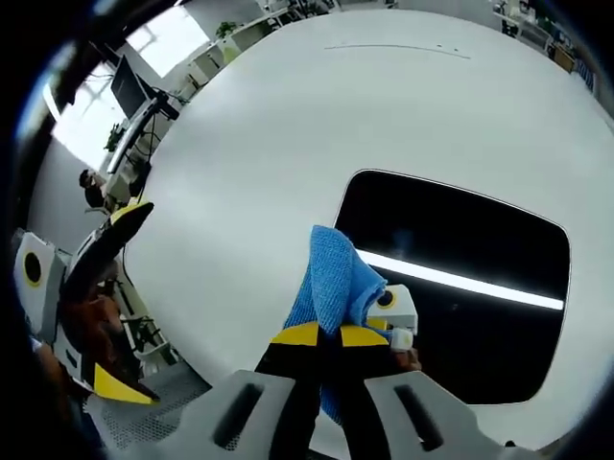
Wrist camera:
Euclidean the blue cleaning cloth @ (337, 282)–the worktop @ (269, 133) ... 21.0 cm
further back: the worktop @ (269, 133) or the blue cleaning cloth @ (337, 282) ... the worktop
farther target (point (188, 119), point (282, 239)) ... point (188, 119)
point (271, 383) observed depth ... 5.3 cm
